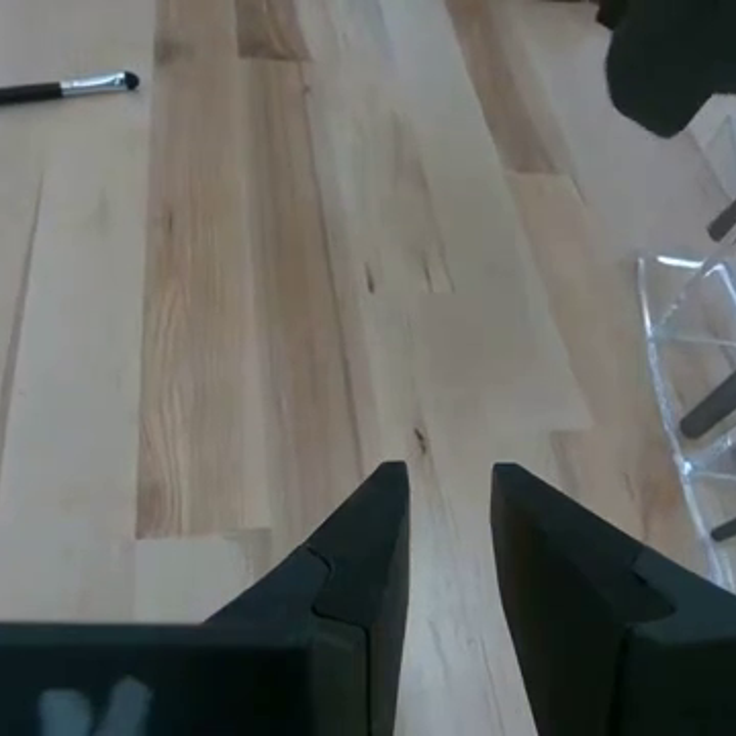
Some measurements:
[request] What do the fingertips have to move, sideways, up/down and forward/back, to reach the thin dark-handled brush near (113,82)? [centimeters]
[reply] left: 14 centimetres, up: 7 centimetres and forward: 26 centimetres
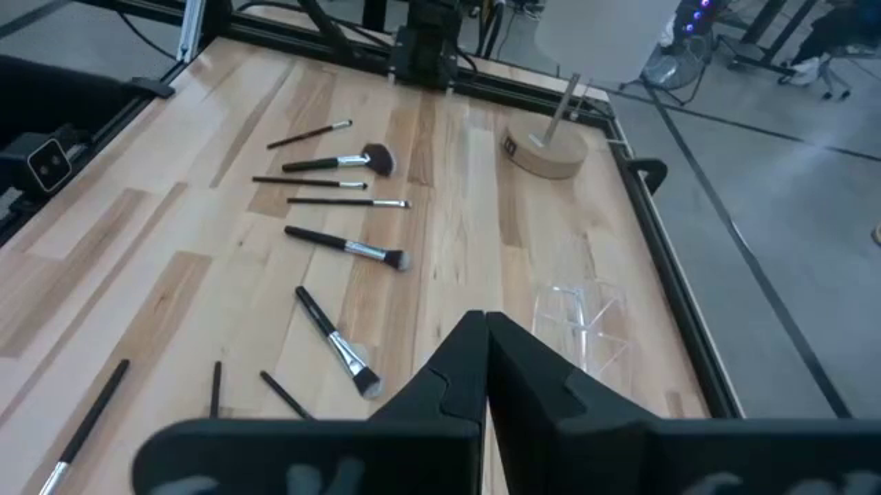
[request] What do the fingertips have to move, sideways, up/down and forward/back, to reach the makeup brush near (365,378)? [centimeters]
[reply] left: 8 centimetres, down: 19 centimetres and forward: 24 centimetres
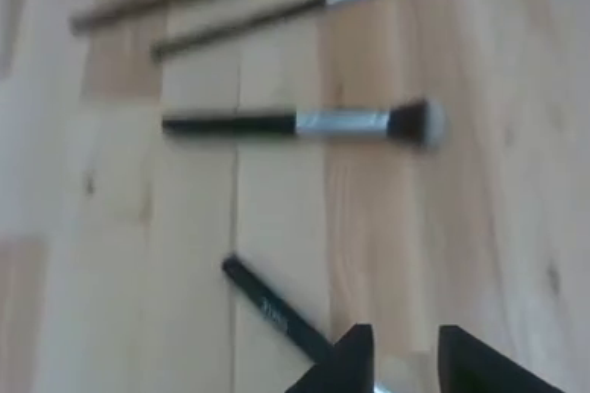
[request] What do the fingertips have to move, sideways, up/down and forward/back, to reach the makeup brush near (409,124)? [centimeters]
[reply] right: 1 centimetre, up: 3 centimetres and forward: 15 centimetres
